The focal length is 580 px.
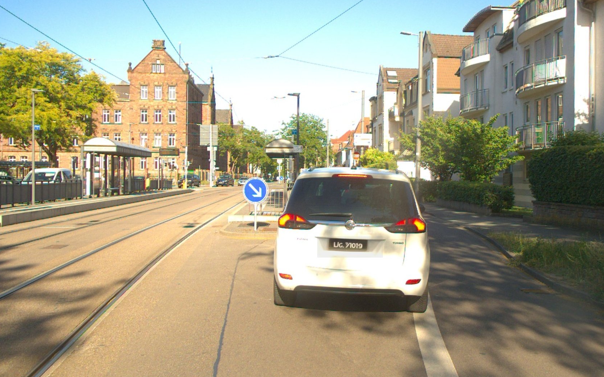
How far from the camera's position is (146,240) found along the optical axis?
46.6 feet

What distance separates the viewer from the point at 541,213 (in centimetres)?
1857

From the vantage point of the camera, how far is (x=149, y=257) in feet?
36.5

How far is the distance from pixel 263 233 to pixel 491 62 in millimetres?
24686

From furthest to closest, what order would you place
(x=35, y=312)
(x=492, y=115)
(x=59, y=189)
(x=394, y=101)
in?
(x=394, y=101) > (x=492, y=115) > (x=59, y=189) > (x=35, y=312)

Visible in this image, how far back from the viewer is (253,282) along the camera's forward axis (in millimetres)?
8431

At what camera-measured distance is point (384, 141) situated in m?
66.7

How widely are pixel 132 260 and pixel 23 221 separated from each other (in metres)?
9.82

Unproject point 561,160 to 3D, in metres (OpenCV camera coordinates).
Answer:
(7.64, -0.78, 16.85)

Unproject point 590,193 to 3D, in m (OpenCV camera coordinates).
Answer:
(7.82, 0.15, 15.50)

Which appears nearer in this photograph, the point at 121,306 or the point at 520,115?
the point at 121,306

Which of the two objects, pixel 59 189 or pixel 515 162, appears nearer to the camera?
pixel 59 189

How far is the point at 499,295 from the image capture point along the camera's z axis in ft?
25.9

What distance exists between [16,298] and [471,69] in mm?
34566

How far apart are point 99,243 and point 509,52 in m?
27.1

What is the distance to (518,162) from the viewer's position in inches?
1204

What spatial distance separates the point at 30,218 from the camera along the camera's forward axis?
19.4 meters

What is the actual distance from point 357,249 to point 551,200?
1348 cm

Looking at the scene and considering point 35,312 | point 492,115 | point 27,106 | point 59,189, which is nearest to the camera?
point 35,312

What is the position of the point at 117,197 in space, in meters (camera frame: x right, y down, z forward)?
(-10.50, 0.46, 33.78)

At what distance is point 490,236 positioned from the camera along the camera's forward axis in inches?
597

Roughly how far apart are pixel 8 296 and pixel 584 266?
321 inches

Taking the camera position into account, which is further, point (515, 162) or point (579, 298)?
point (515, 162)
